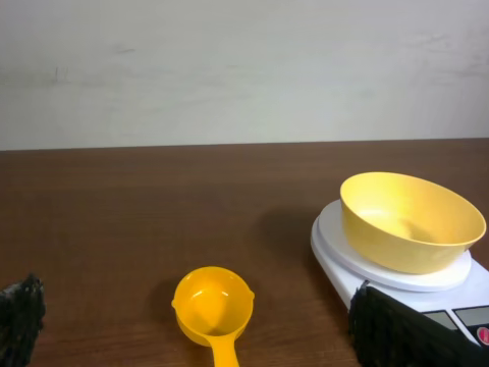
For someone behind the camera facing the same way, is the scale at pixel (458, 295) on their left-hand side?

No.

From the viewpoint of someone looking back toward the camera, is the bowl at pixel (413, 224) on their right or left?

Left.

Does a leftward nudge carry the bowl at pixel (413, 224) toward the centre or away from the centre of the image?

Toward the centre.

